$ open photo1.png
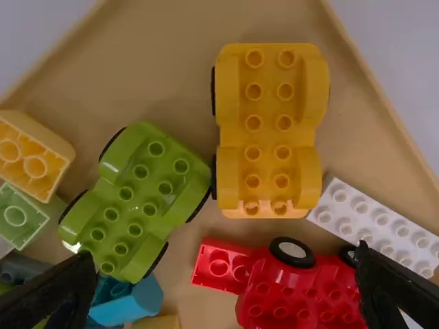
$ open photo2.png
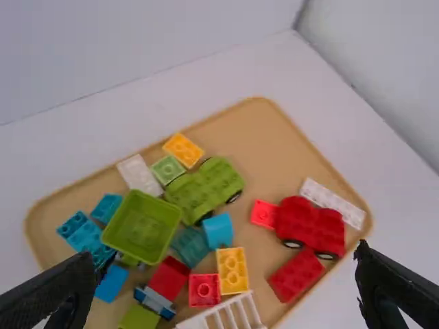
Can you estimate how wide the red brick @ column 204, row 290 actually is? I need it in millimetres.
In reality, the red brick @ column 204, row 290 is 33 mm wide.
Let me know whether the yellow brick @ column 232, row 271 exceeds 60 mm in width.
No
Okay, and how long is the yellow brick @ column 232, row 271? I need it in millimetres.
In real life, the yellow brick @ column 232, row 271 is about 48 mm long.
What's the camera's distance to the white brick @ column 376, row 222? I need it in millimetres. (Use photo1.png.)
In camera coordinates, the white brick @ column 376, row 222 has a depth of 168 mm.
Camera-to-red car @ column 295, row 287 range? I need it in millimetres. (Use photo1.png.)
Relative to the camera, the red car @ column 295, row 287 sits at a depth of 147 mm.
